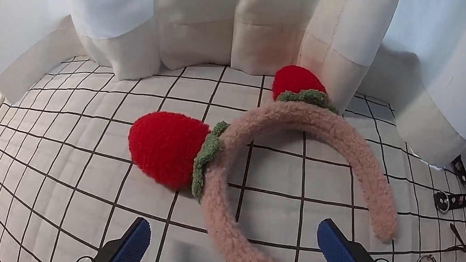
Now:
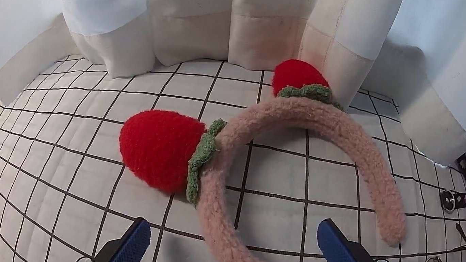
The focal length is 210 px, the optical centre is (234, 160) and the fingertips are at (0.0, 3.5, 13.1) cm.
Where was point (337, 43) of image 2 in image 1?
[334, 50]
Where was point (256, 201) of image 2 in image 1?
[255, 198]
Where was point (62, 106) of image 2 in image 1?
[70, 106]
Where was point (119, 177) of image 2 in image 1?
[127, 174]
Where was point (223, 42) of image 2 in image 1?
[226, 48]
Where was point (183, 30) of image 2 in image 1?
[188, 36]
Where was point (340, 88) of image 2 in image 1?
[336, 93]
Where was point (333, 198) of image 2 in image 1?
[328, 196]
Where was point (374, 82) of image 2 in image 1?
[370, 87]
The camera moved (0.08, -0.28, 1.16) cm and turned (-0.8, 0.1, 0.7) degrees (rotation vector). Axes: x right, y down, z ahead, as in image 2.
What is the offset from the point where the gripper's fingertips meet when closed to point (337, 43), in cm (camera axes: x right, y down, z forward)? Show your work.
In image 1: (334, 50)
Lens distortion: too large to triangulate
Estimated depth: about 14.0 cm
Right of the camera: about 8.7 cm
Down from the camera: about -9.9 cm
From the fingertips = (right, down, depth) - fingertips = (8.7, -9.9, 14.0) - (0.0, 3.5, 13.1) = (8.7, -13.4, 0.9) cm
Would the fingertips close on that exact spot? no
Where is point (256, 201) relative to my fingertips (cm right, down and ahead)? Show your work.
In image 1: (255, 198)
Lens distortion: small
Corrected for the turn = (255, 198) rotated by (0.8, -0.1, -0.7) degrees = (255, 195)
Disparity in y = 195 - 201 = -6 px, too small to triangulate
Estimated depth: about 14.4 cm
Right of the camera = (x - centre x) * depth / focal length = (256 - 234) * 14.4 / 210 = 1.5 cm
Down from the camera = (y - centre y) * depth / focal length = (201 - 160) * 14.4 / 210 = 2.8 cm
From the fingertips = (right, down, depth) - fingertips = (1.5, 2.8, 14.4) - (0.0, 3.5, 13.1) = (1.5, -0.7, 1.3) cm
Would the fingertips close on that exact spot? maybe
